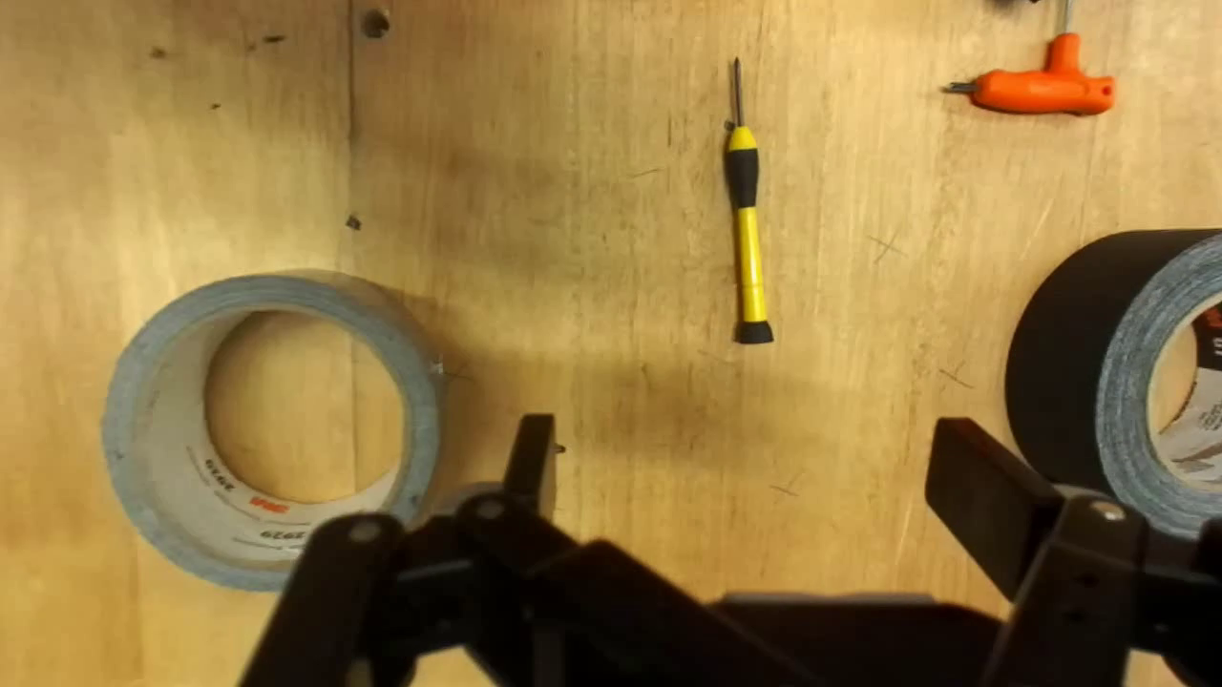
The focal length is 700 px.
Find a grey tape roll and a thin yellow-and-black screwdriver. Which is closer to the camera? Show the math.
Grey tape roll: at (222, 528), depth ~ 22.7 cm
Thin yellow-and-black screwdriver: at (740, 149), depth ~ 26.5 cm
Compare the depths: 22.7 < 26.5
Closer to the camera: grey tape roll
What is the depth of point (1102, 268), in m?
0.289
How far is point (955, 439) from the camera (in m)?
0.149
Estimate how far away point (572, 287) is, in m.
0.272
